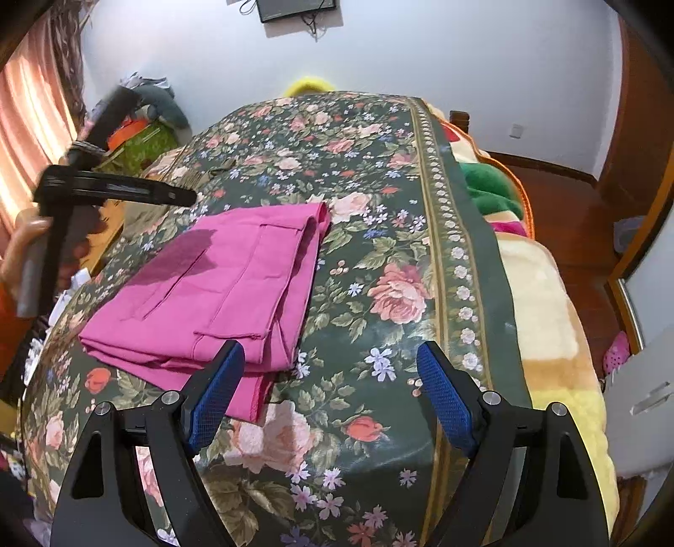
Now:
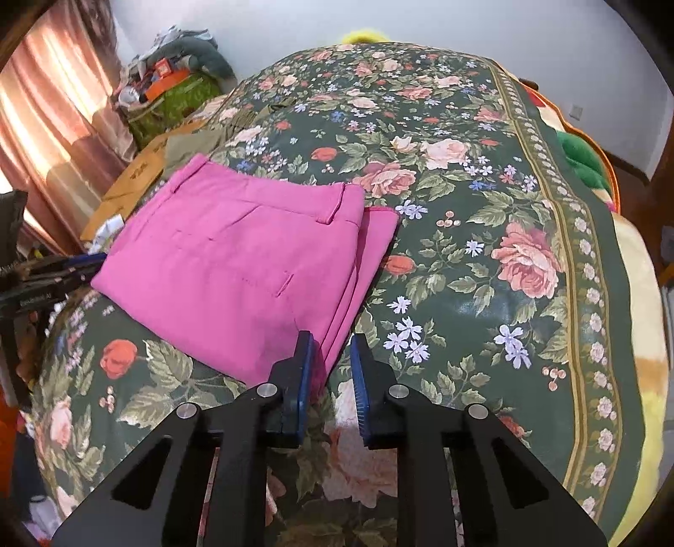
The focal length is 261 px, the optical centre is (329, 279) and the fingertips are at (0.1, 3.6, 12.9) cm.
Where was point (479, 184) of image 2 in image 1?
[372, 232]
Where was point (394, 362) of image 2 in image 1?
[282, 378]
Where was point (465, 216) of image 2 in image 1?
[353, 263]
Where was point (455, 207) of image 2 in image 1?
[346, 256]
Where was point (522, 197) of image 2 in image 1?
[406, 238]
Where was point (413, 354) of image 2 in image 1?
[297, 372]
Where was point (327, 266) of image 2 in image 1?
[241, 309]
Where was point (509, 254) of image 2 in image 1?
[383, 290]
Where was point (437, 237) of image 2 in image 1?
[329, 283]
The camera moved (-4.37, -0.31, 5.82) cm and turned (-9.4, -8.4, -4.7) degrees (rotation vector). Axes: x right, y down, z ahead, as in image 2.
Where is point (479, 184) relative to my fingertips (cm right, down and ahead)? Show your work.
Same point in image 1: (372, 232)
Lens distortion: too large to triangulate
Depth by eye ≈ 19.4 cm
Right of the camera ≈ 13.4 cm
Down from the camera ≈ -8.5 cm
From the fingertips = (right, down, depth) - fingertips = (13.4, -8.5, 19.4) - (0.1, 3.6, 12.9) = (13.3, -12.1, 6.5) cm
Between the fingers? no
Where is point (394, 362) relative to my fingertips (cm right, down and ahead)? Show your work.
Same point in image 1: (282, 378)
Lens distortion: too large to triangulate
Depth by eye ≈ 12.2 cm
Right of the camera ≈ 3.2 cm
Down from the camera ≈ 4.1 cm
From the fingertips = (right, down, depth) - fingertips = (3.2, 4.1, 12.2) - (0.1, 3.6, 12.9) = (3.1, 0.5, -0.7) cm
Between the fingers? maybe
